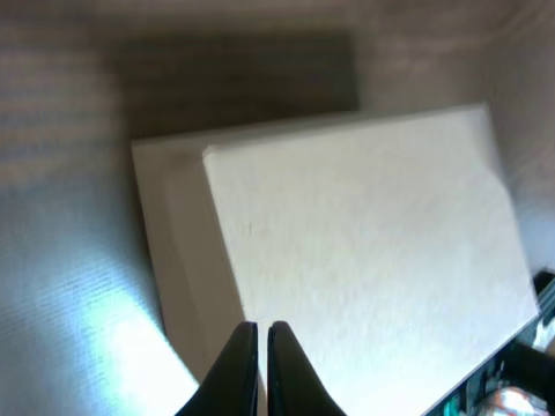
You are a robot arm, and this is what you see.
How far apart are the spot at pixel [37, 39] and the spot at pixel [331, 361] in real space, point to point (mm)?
roughly 206 mm
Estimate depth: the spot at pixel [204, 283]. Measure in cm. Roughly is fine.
Depth: 18 cm.
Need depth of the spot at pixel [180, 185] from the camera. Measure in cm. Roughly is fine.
Maybe 17 cm.
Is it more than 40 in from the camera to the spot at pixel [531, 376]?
no
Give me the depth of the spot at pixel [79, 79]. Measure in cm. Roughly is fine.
The spot at pixel [79, 79] sits about 19 cm away.
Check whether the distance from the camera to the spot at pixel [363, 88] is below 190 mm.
no
